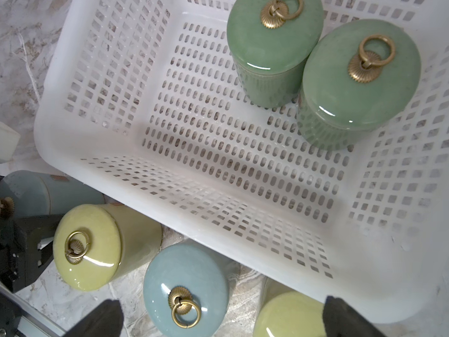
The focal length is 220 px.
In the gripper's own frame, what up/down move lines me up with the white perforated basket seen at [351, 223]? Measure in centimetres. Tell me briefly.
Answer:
Move the gripper 4.0 cm down.
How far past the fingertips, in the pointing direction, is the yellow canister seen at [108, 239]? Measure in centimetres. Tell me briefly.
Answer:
About 9.5 cm.
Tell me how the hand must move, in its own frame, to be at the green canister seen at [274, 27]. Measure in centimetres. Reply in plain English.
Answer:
3.8 cm right, 11.7 cm up and 14.3 cm forward to reach the green canister seen at [274, 27].
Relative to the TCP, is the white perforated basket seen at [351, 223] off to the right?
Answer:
Yes.
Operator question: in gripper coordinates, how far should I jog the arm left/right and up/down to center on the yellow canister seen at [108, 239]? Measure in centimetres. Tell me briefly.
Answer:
You'd move 10.9 cm left and 4.2 cm down.
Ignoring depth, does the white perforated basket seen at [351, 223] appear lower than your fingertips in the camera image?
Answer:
No.
